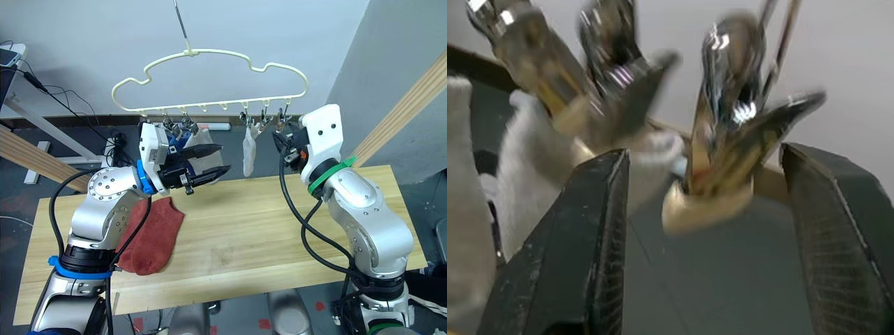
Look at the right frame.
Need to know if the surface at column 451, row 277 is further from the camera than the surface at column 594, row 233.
Yes
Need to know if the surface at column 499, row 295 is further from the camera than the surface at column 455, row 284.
No
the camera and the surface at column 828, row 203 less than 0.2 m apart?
Yes
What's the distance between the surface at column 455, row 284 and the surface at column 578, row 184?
Somewhere around 0.261 m.
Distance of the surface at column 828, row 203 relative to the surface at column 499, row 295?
I'd say 0.050 m.
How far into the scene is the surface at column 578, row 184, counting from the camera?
0.084 m.
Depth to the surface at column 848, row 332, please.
About 0.074 m from the camera.
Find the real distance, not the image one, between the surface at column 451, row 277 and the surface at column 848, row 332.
Around 0.280 m.
